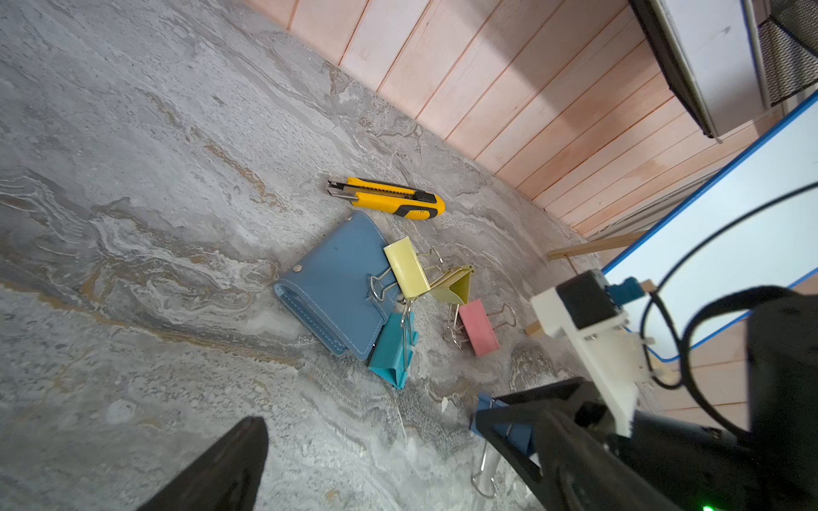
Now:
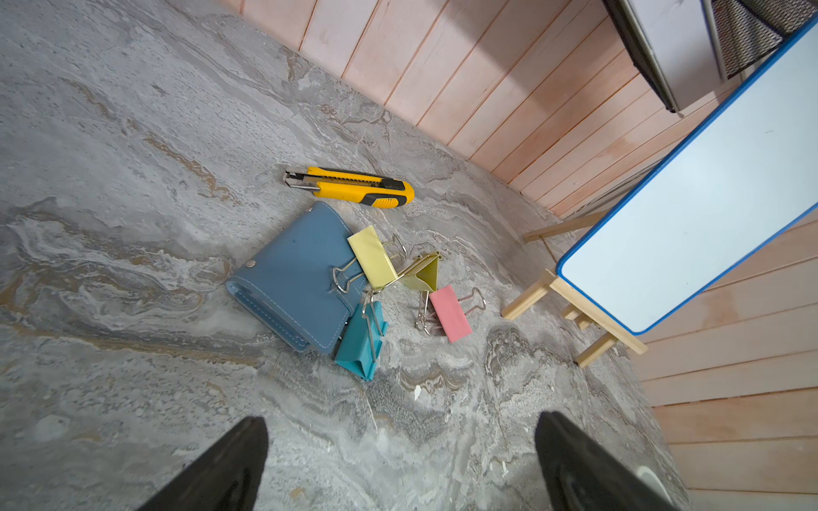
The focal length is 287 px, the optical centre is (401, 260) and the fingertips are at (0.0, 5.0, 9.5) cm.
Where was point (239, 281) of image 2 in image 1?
[286, 284]
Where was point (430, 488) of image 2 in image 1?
[456, 502]
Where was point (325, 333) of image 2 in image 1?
[361, 339]
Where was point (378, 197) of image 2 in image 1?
[411, 209]
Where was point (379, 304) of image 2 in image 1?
[411, 314]
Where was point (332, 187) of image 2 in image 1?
[370, 197]
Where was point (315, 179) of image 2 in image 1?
[353, 189]
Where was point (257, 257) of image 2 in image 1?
[302, 262]
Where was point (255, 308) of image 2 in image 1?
[299, 311]
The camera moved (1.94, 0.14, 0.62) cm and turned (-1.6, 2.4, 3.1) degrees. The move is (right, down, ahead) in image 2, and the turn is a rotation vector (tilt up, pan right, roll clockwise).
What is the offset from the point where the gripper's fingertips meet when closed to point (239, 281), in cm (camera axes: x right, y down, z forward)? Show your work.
In image 1: (286, 284)
Lens distortion: small
Without the rotation = (286, 284) rotated by (1.6, -2.4, -3.1) degrees = (273, 283)
Disparity in x = 273 - 239 = 34 px
Pixels from centre = 273 - 401 = -128 px
Depth = (focal length * move right - pixels from centre * move ahead) / disparity = (287 * 1.94 - (-128) * 0.62) / 34 = (556.78 - (-79.36)) / 34 = 636.14 / 34 = 18.7 cm
Right of the camera = (x - centre x) * depth / focal length = (239 - 401) * 18.7 / 287 = -10.6 cm
Down from the camera = (y - centre y) * depth / focal length = (281 - 260) * 18.7 / 287 = 1.4 cm
From the fingertips = (right, down, depth) - fingertips = (-10.6, 1.4, 18.7) - (0.0, 5.0, 9.5) = (-10.6, -3.6, 9.2) cm
Between the fingers? no
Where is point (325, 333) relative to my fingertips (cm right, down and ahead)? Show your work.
In image 1: (361, 339)
Lens distortion: small
Without the rotation = (361, 339) rotated by (1.6, -2.4, -3.1) degrees = (353, 333)
Disparity in x = 353 - 325 = 28 px
Pixels from centre = 353 - 401 = -48 px
Depth = (focal length * move right - pixels from centre * move ahead) / disparity = (287 * 1.94 - (-48) * 0.62) / 28 = (556.78 - (-29.76)) / 28 = 586.54 / 28 = 20.9 cm
Right of the camera ≈ -5.6 cm
Down from the camera ≈ 5.0 cm
From the fingertips = (right, down, depth) - fingertips = (-5.6, 5.0, 20.9) - (0.0, 5.0, 9.5) = (-5.6, 0.0, 11.4) cm
Between the fingers? no
